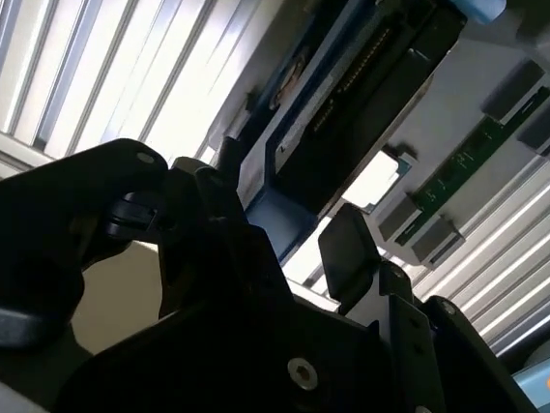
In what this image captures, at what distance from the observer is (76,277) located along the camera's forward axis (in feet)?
0.220

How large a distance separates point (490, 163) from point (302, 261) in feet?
0.532

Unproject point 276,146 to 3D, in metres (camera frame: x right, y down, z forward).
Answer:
(0.001, -0.021, 0.136)

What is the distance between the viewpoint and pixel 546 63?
4.66 inches

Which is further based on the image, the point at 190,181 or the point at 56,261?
the point at 190,181

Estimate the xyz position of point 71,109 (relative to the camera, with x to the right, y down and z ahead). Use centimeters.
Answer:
(-14.0, -6.6, 26.0)

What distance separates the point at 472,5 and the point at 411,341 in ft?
0.254

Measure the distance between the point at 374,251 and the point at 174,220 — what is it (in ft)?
0.217

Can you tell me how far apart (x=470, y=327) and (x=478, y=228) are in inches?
9.26

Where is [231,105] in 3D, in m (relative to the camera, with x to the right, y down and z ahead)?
(-0.029, -0.068, 0.258)

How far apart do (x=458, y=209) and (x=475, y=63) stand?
108 mm

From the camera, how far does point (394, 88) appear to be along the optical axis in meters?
0.105

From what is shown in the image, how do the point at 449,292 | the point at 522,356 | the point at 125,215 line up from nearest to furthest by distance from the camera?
1. the point at 125,215
2. the point at 449,292
3. the point at 522,356

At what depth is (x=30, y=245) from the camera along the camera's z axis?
6.8 centimetres

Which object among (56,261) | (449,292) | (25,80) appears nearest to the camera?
(56,261)

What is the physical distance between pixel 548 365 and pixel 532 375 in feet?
0.056

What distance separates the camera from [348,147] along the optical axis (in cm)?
11.3

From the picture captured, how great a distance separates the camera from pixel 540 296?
0.352 m

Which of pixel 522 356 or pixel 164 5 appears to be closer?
pixel 164 5

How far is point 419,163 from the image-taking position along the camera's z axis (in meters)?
0.274

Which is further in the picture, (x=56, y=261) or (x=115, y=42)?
(x=115, y=42)

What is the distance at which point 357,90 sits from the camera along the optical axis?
106 millimetres

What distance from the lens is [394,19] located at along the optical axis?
0.321 ft
